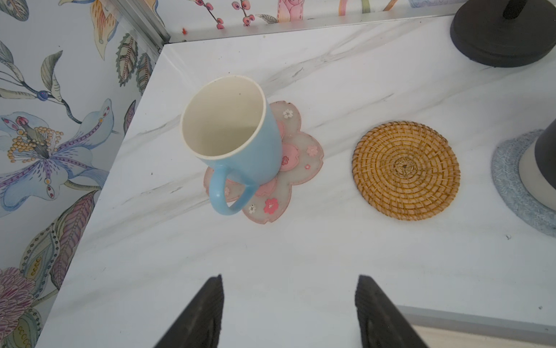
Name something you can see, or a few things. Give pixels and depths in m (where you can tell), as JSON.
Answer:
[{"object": "grey-blue coaster", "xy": [509, 183], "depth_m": 0.226}, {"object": "rattan coaster", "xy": [406, 170], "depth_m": 0.257}, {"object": "pink flower coaster", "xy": [299, 152], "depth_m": 0.302}, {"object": "light blue cup", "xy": [236, 137]}]

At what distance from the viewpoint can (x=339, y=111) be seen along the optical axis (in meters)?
0.31

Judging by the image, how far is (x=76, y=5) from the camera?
0.36 meters

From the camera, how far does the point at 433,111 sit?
27.5cm

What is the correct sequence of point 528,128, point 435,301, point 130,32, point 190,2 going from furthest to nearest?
point 130,32 → point 190,2 → point 528,128 → point 435,301

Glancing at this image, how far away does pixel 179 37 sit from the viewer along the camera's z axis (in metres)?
0.48

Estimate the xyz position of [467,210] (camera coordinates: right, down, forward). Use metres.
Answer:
(0.188, 0.033, 0.234)

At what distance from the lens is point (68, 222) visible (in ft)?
1.27

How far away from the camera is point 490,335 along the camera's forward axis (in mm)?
197

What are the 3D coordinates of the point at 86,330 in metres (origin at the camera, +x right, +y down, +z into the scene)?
(-0.214, 0.162, 0.300)

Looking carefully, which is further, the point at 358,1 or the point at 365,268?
the point at 358,1

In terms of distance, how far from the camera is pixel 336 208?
26.9 cm

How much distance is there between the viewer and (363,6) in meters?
0.37

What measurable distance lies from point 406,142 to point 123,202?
372mm

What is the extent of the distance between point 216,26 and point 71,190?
0.35m

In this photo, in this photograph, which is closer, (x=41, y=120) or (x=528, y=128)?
(x=528, y=128)

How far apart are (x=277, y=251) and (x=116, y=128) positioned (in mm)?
368

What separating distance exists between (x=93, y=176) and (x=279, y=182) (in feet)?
1.06
